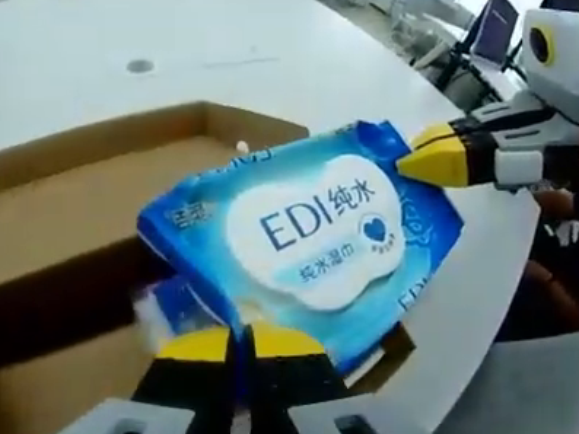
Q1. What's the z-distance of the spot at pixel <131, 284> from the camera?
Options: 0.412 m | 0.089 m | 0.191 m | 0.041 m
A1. 0.191 m

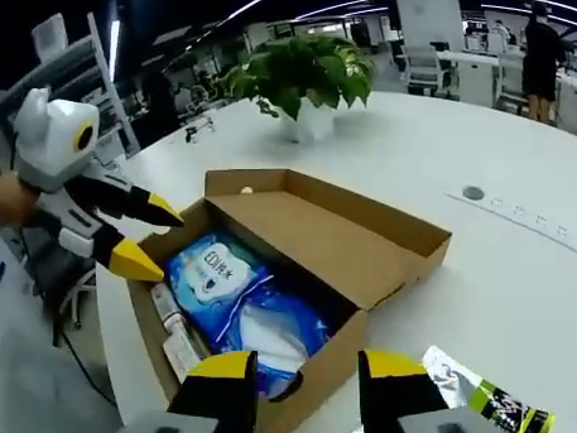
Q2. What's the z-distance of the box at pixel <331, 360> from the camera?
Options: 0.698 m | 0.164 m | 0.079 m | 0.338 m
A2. 0.164 m

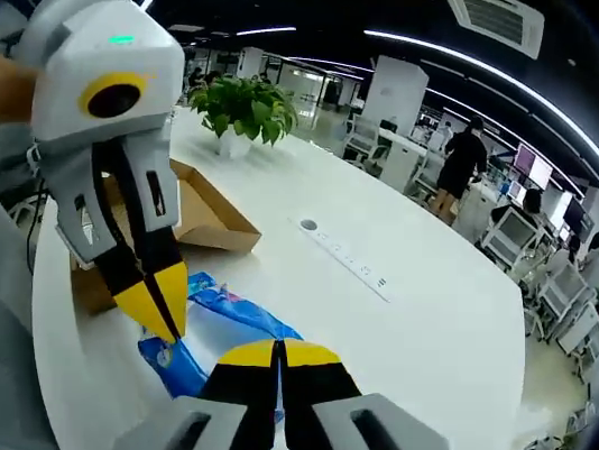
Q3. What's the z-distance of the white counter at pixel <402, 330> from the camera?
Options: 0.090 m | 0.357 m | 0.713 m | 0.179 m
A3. 0.357 m

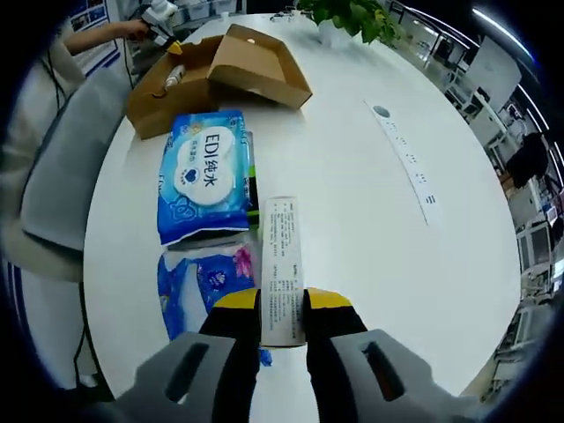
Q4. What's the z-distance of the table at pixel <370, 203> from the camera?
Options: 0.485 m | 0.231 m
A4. 0.231 m

